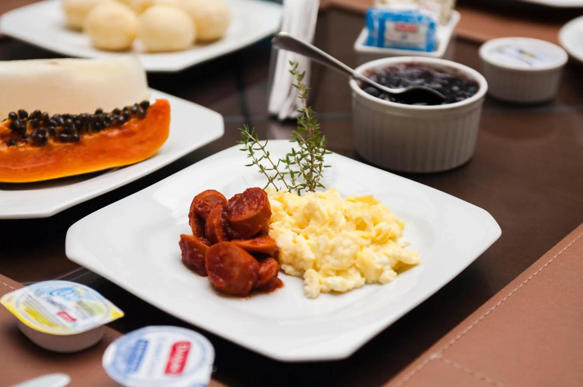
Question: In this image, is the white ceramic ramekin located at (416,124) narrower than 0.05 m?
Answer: No

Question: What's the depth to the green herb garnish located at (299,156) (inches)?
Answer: That's 25.0 in.

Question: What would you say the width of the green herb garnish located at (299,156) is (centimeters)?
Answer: About 5.9 cm, judging by the image.

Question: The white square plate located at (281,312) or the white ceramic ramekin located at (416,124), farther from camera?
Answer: The white ceramic ramekin is the farther one.

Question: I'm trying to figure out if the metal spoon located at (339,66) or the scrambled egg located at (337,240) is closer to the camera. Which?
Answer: The scrambled egg, I think.

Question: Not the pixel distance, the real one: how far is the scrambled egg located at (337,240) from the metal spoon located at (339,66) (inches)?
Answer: 7.3 in or so.

